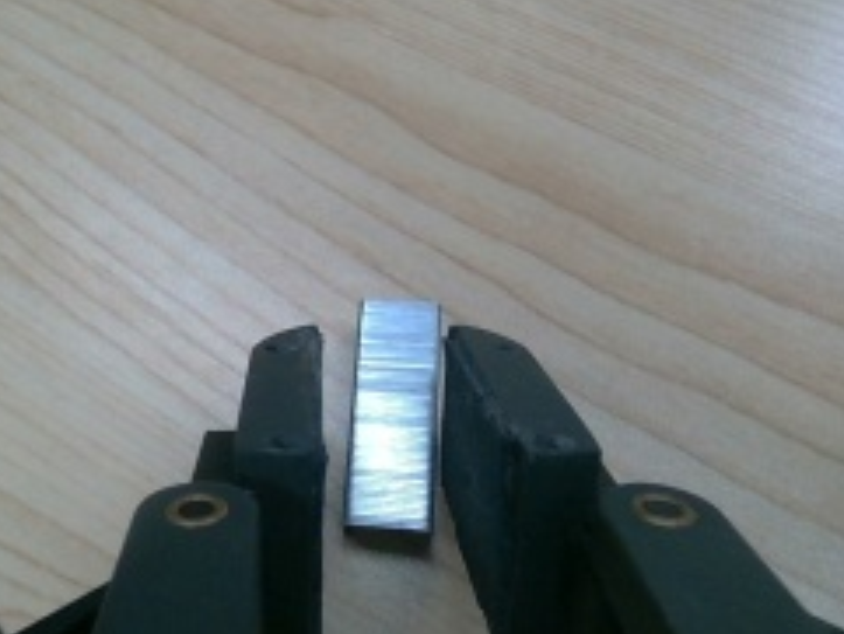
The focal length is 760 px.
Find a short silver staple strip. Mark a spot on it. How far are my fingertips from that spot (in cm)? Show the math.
Where the fingertips would meet: at (384, 397), depth ≈ 11.2 cm
Short silver staple strip: at (393, 415), depth ≈ 9.5 cm
Ahead = object depth - fingertip depth = 9.5 - 11.2 = -1.7 cm
Right of the fingertips ≈ 0.0 cm
Down from the fingertips ≈ 0.1 cm
Distance = √(ahead² + right² + down²) = √((-1.7)² + 0.0² + 0.1²) = 1.7 cm
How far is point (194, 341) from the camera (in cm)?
12.8
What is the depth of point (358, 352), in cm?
9.9
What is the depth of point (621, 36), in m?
0.152
